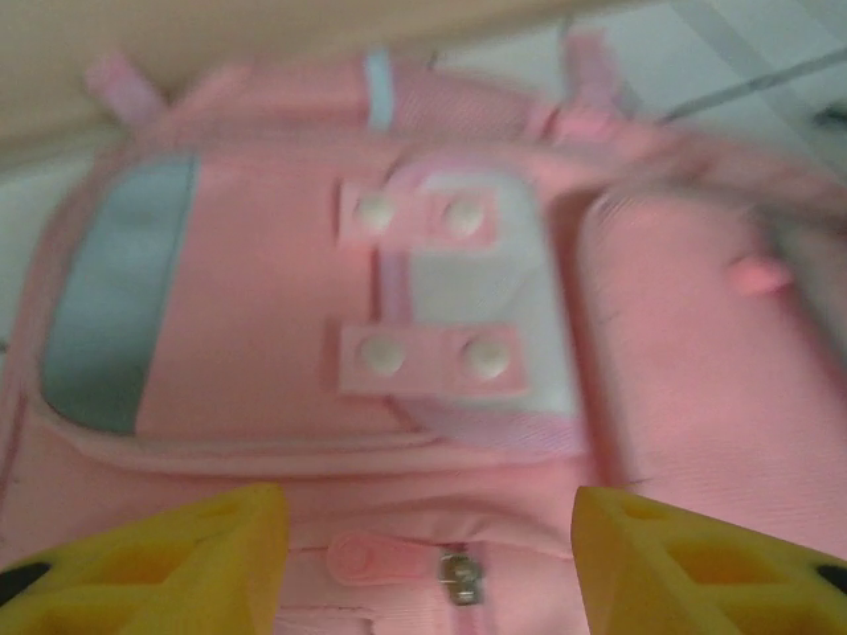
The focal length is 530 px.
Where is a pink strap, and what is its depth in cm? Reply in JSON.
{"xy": [115, 82], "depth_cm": 29.4}
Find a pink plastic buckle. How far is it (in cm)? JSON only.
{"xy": [387, 360], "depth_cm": 17.4}
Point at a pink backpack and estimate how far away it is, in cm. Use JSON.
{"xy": [401, 291], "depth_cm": 18.6}
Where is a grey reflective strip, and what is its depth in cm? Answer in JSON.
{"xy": [119, 323], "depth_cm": 17.7}
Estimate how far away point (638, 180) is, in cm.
22.5
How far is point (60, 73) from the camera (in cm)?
28.0
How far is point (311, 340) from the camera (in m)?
0.178
